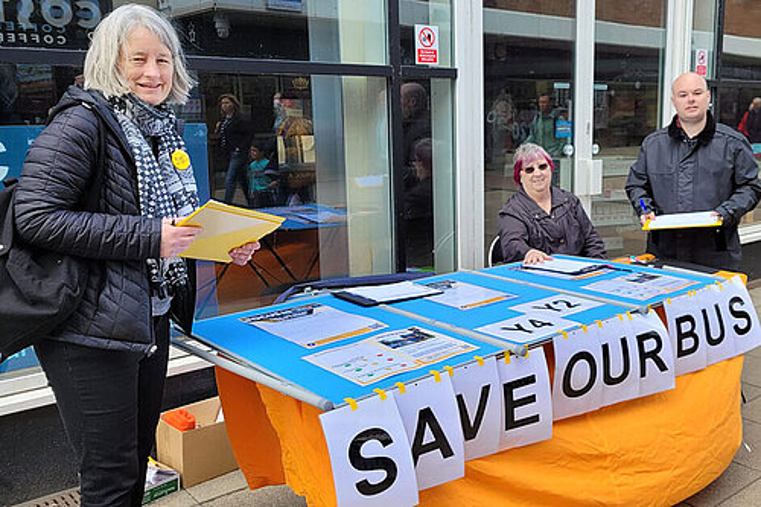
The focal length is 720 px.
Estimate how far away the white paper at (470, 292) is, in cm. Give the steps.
Endpoints: (426, 283), (503, 301)
Real size ~ 30.5 cm
Apparent size = sqrt((503 - 426)**2 + (301 - 283)**2) = 79 px
Distance from the camera = focal length * real size / apparent size = 720 * 30.5 / 79 = 278.0 cm
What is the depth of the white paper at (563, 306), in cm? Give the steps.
Endpoints: (511, 308), (604, 303)
Real size ~ 33.4 cm
Apparent size = sqrt((604 - 511)**2 + (308 - 303)**2) = 93 px
Distance from the camera = focal length * real size / apparent size = 720 * 33.4 / 93 = 258.6 cm
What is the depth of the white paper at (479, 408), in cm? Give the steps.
Endpoints: (472, 362), (489, 455)
Real size ~ 27.0 cm
Apparent size = sqrt((489 - 472)**2 + (455 - 362)**2) = 95 px
Distance from the camera = focal length * real size / apparent size = 720 * 27.0 / 95 = 204.6 cm
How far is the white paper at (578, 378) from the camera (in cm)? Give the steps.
Endpoints: (575, 330), (579, 415)
Real size ~ 27.7 cm
Apparent size = sqrt((579 - 575)**2 + (415 - 330)**2) = 85 px
Distance from the camera = focal length * real size / apparent size = 720 * 27.7 / 85 = 234.6 cm
